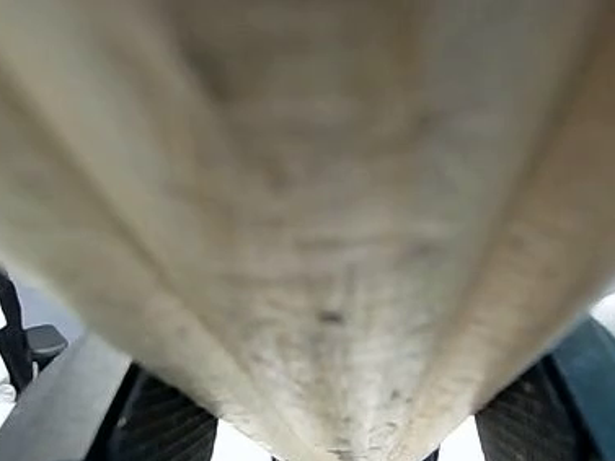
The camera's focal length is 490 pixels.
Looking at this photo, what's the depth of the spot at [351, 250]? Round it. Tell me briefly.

Approximately 5 cm.

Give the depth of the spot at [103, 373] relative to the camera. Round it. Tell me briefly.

Around 6 cm.

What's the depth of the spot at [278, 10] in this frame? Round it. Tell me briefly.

Maybe 3 cm.

